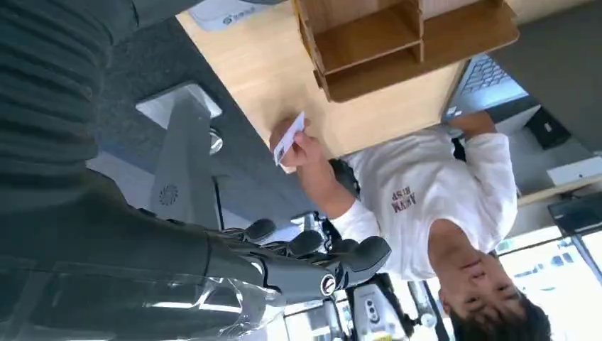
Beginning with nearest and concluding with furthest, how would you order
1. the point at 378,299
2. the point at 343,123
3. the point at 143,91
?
the point at 343,123 → the point at 143,91 → the point at 378,299

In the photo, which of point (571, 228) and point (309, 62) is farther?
point (571, 228)

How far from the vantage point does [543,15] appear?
19.02 inches

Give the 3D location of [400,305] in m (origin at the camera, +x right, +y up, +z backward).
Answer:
(0.625, -0.840, -1.939)

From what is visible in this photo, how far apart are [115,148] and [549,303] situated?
17.647 ft

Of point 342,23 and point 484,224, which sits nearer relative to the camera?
point 342,23

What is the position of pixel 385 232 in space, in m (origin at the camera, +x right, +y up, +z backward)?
(0.231, -0.166, -0.849)

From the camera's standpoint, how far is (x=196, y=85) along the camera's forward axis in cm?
143.0

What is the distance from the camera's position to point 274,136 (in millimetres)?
561

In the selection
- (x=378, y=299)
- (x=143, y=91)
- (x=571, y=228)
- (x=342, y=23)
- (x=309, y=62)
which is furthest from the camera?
(x=571, y=228)

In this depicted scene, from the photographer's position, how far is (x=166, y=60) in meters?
1.291

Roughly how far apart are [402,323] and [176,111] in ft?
5.733

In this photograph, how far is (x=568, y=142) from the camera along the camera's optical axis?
105.40 inches

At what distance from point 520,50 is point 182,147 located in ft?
4.057

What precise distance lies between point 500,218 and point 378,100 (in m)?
0.460

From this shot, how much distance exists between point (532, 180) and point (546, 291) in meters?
2.474

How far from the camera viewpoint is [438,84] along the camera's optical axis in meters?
0.589

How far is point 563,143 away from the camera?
273.0 centimetres

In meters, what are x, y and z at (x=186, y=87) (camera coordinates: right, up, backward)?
(-0.532, 0.396, -1.414)

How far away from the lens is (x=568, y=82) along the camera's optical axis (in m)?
0.401

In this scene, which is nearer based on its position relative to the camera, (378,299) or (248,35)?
(248,35)

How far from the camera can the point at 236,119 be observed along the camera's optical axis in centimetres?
180.2

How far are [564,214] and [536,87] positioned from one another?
9.882 feet
